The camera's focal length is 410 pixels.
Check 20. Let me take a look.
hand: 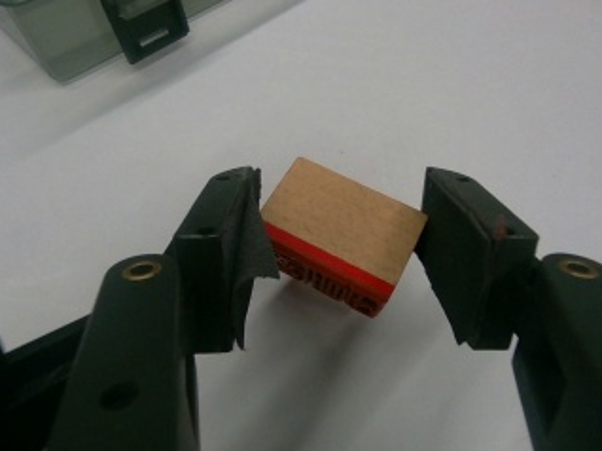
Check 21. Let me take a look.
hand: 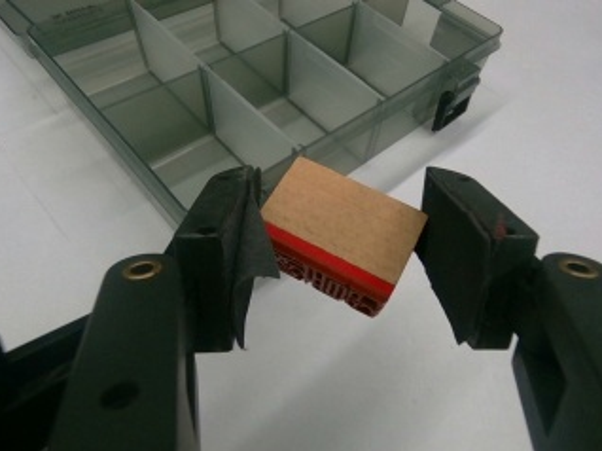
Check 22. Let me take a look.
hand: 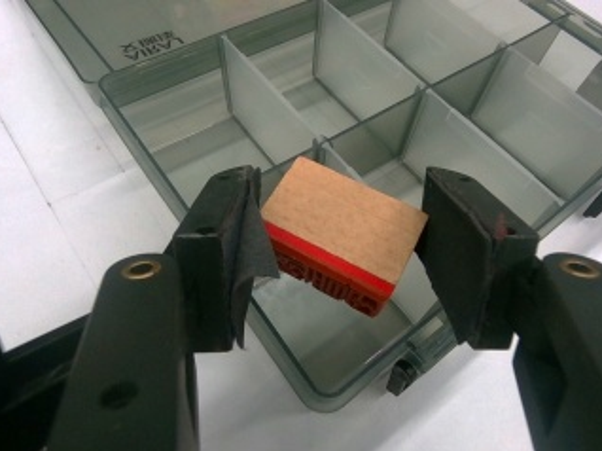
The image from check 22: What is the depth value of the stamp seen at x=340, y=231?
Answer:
9.8 centimeters
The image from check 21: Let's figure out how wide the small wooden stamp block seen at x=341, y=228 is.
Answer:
3.8 centimeters
